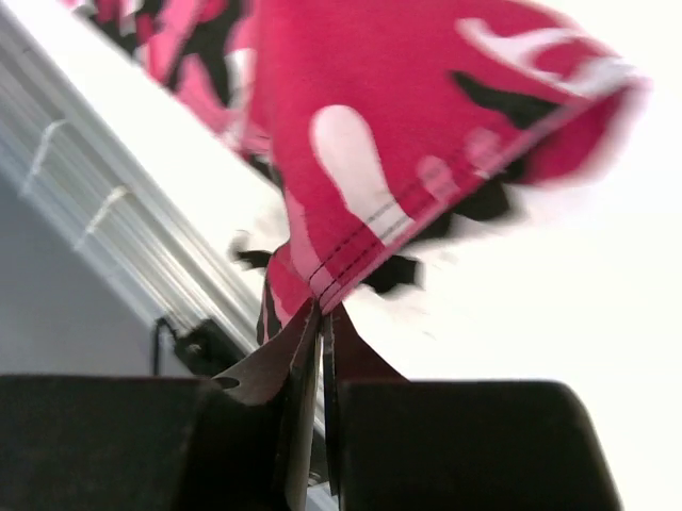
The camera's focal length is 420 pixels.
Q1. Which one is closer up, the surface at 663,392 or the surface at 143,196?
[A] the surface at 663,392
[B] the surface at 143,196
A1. [A] the surface at 663,392

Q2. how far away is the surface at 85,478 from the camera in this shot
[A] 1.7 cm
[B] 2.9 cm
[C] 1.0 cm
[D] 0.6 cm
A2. [B] 2.9 cm

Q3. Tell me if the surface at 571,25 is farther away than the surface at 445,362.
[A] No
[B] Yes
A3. [A] No

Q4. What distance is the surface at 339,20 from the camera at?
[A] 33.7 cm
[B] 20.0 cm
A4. [B] 20.0 cm

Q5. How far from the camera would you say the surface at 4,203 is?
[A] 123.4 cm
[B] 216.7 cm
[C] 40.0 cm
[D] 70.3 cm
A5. [C] 40.0 cm

